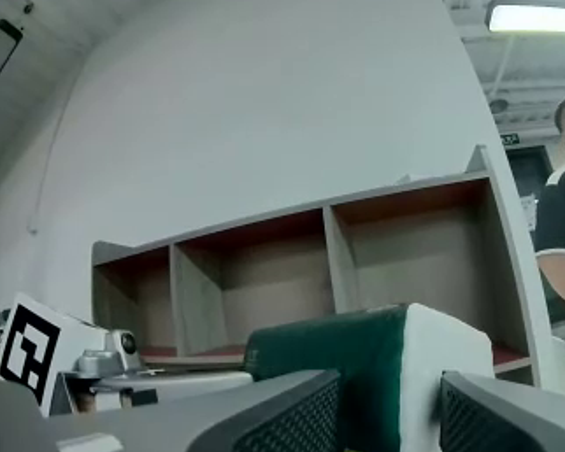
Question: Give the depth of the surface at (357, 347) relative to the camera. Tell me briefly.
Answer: From the viewpoint of this photo, the surface at (357, 347) is 10.5 cm away.

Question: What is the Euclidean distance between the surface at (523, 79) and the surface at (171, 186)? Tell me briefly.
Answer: The surface at (523, 79) and the surface at (171, 186) sit about 272.9 cm from each other.

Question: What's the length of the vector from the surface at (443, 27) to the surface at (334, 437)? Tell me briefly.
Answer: The real-world distance between the surface at (443, 27) and the surface at (334, 437) is approximately 101.4 cm.

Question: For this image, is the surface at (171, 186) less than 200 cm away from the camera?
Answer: Yes.

